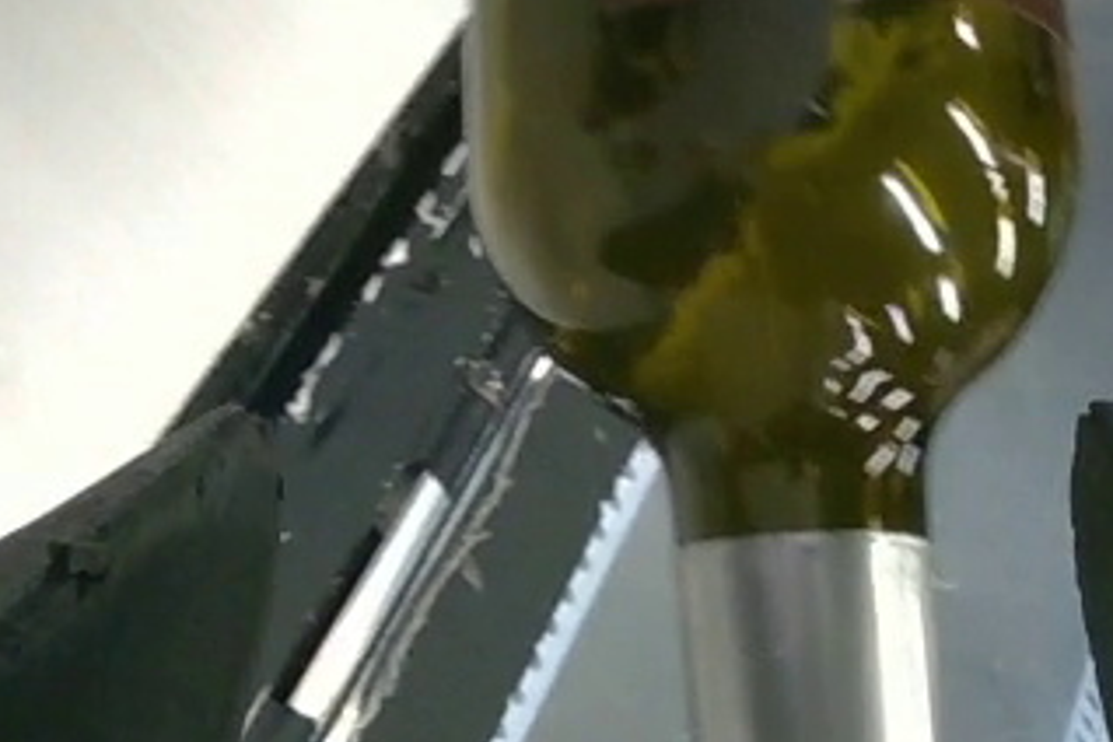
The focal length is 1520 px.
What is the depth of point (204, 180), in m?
0.357
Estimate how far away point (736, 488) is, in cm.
15.7
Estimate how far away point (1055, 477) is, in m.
0.720
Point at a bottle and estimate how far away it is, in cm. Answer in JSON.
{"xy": [771, 113], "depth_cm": 15.5}
